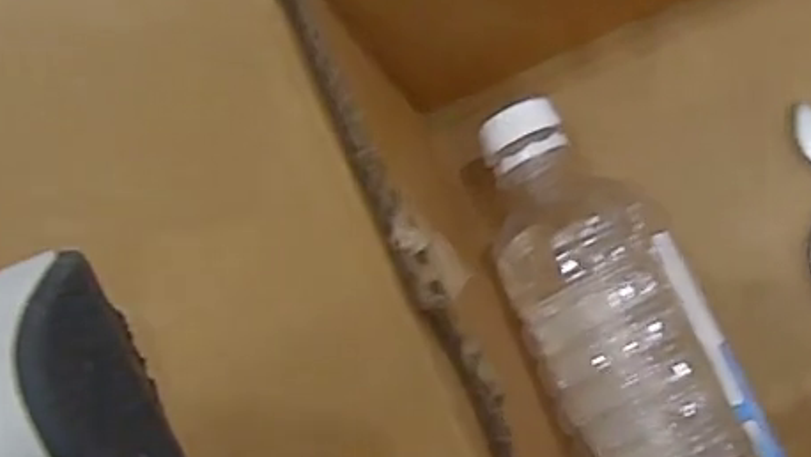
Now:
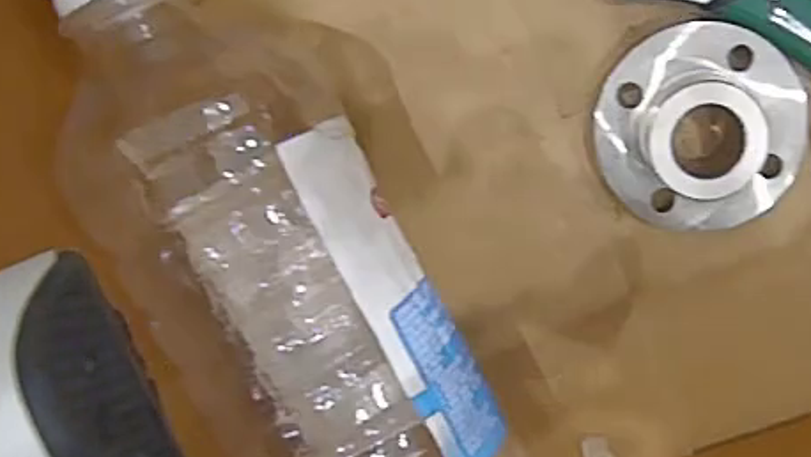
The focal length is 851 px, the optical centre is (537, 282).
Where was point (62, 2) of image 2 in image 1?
[500, 167]
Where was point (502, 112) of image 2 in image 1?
[752, 248]
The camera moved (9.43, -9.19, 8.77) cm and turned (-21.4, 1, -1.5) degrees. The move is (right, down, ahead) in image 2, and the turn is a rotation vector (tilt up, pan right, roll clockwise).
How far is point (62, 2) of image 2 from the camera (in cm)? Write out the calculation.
Match in image 1: (500, 167)
Lens distortion: too large to triangulate
Estimated depth ~ 18.3 cm
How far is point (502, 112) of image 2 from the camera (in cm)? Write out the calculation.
Match in image 1: (752, 248)
Lens distortion: small
Corrected for the turn = (752, 248) rotated by (21.4, -1, 1.5) degrees = (760, -84)
Shift in x = 760 - 502 = 258 px
Pixels from centre = 760 - 537 = 223 px
Depth = (focal length * move right - pixels from centre * move ahead) / shift = (851 * 9.43 - 223 * 8.77) / 258 = (8024.93 - 1955.71) / 258 = 6069.22 / 258 = 23.5 cm
